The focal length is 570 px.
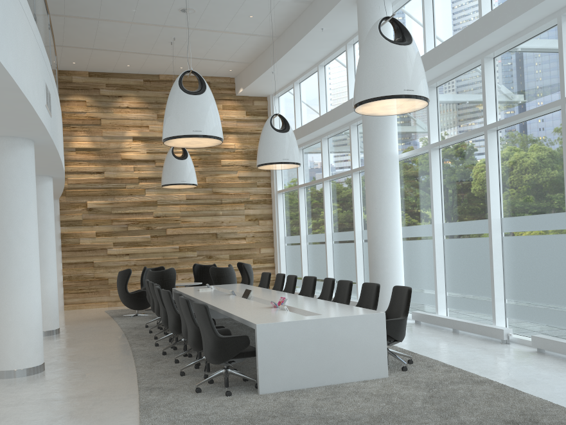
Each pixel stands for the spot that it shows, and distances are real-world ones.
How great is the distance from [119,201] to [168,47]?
4561 mm

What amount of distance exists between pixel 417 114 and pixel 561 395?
6596mm

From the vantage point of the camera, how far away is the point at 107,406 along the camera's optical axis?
565 centimetres

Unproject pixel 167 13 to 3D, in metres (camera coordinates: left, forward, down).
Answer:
(2.52, 12.74, -4.32)

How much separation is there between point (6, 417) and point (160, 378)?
1785mm

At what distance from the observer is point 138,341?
9.66 metres

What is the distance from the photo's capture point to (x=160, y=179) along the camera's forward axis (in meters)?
16.8

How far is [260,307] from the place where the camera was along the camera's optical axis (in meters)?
7.40

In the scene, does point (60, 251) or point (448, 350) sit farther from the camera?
point (60, 251)

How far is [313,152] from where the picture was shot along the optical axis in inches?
611

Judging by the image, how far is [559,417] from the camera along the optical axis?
4.60m

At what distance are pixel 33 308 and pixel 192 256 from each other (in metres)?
9.48

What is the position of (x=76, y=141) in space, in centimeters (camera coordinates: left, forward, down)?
(582, 1623, -198)

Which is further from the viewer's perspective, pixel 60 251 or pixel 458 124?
pixel 60 251

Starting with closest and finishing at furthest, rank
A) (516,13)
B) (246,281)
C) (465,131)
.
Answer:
(516,13), (465,131), (246,281)

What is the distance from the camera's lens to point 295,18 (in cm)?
1333

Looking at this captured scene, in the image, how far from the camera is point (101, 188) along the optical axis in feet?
53.6

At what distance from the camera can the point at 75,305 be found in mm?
15881

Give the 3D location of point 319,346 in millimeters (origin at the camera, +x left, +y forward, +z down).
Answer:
(-392, 6029, 1438)

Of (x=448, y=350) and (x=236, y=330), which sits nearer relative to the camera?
(x=448, y=350)

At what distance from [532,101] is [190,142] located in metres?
4.81

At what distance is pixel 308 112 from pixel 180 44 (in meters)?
3.78

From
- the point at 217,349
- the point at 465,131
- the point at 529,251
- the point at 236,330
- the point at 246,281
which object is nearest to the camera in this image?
the point at 217,349
